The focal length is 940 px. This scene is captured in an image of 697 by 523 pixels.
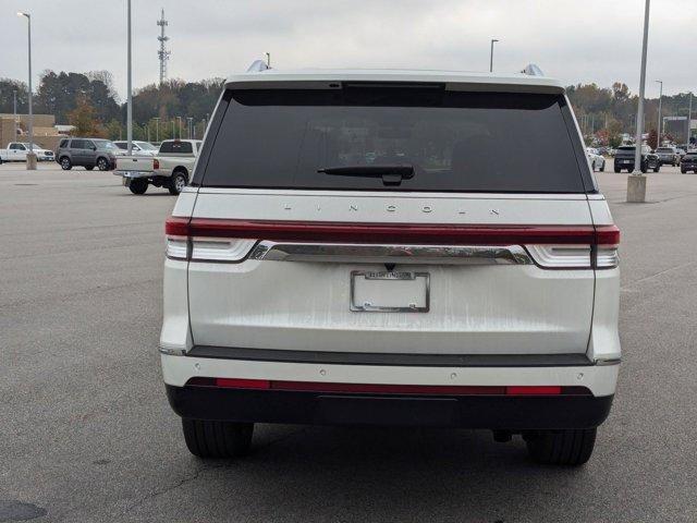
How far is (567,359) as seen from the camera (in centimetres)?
376

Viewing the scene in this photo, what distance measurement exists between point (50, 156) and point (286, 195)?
257ft

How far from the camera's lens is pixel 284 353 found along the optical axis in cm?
373

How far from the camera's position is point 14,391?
6.10 meters

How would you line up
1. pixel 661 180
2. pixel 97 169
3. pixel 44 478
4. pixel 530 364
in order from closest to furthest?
pixel 530 364 → pixel 44 478 → pixel 661 180 → pixel 97 169

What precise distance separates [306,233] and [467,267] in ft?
2.16

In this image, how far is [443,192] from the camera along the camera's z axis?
12.3ft

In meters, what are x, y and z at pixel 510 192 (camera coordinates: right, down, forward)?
(0.65, -0.28, 3.78)

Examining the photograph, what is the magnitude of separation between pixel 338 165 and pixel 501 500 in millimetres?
1693

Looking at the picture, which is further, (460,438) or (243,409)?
(460,438)

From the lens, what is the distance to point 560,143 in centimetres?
394

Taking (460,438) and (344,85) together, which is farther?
(460,438)

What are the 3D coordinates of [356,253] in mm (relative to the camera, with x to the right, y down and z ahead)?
(32, -32, 3691)

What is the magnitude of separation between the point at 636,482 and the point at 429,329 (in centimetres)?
154

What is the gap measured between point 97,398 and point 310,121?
2.84 metres

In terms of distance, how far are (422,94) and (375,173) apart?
1.50 feet

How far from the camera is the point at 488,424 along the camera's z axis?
3732mm

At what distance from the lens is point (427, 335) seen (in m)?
3.72

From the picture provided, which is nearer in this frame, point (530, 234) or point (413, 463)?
point (530, 234)

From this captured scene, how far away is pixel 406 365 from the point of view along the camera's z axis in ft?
12.0

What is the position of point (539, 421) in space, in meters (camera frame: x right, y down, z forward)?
(0.77, 0.64, 3.76)

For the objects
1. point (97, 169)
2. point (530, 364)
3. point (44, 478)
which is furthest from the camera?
point (97, 169)

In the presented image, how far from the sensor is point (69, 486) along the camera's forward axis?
4.38m
